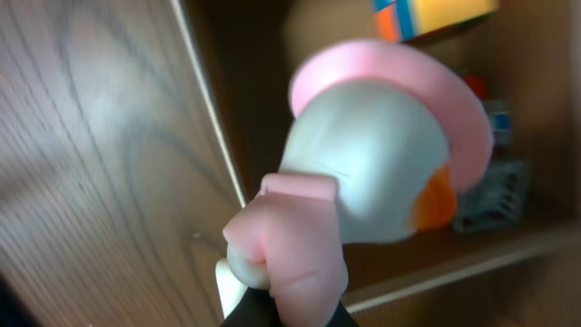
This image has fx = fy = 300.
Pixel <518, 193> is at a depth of 0.177 m.
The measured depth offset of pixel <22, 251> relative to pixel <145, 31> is 0.033 m.
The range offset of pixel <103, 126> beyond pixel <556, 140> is 0.044 m.
